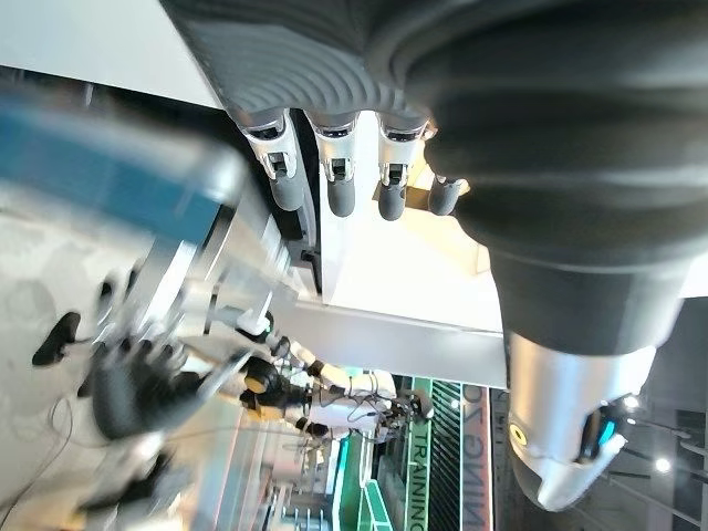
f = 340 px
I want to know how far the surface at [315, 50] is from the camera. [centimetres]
6.3 cm.

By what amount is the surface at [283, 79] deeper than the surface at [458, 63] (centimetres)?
2.5 cm.

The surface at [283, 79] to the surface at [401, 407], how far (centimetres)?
105.6 cm.

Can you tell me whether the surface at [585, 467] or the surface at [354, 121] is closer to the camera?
The surface at [585, 467].

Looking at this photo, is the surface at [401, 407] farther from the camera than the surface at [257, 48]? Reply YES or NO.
YES.

